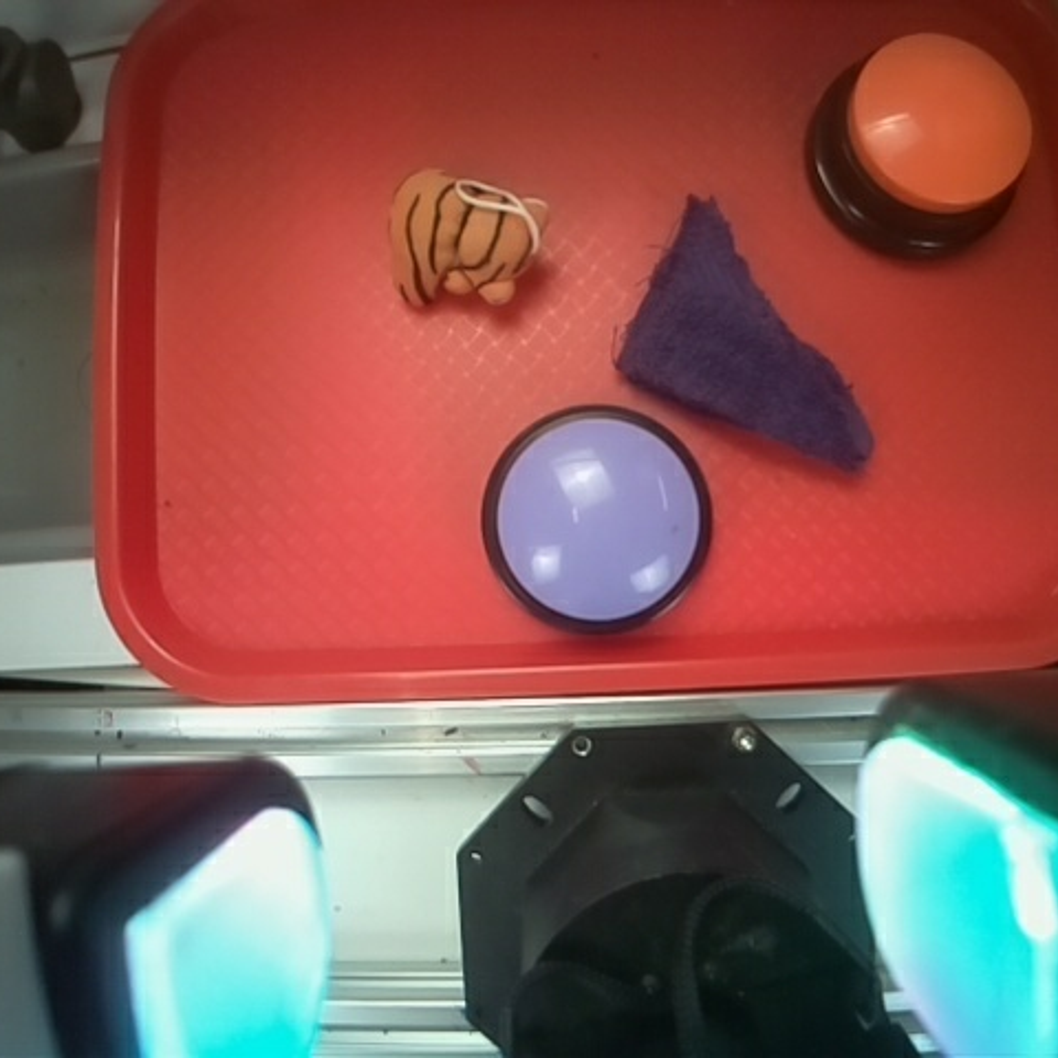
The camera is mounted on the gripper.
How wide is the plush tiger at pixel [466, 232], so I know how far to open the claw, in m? 0.057 meters
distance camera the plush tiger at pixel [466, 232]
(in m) 0.272 meters
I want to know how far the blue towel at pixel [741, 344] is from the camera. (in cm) 28.4 centimeters
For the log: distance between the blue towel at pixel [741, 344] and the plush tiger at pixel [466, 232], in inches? 4.5 inches
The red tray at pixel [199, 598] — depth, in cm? 29.3 centimeters
